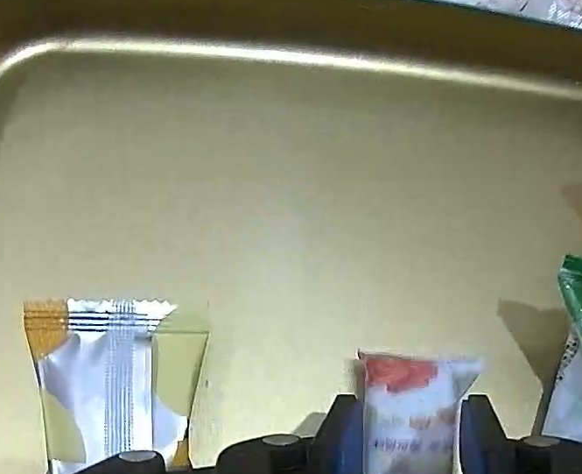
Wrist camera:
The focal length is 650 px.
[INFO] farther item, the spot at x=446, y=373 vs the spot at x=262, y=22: the spot at x=262, y=22
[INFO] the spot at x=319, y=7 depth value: 23.0 cm
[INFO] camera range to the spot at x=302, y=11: 23.1 cm
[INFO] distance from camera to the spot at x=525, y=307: 21.2 cm
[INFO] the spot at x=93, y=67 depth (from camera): 22.8 cm
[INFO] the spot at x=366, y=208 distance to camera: 22.0 cm
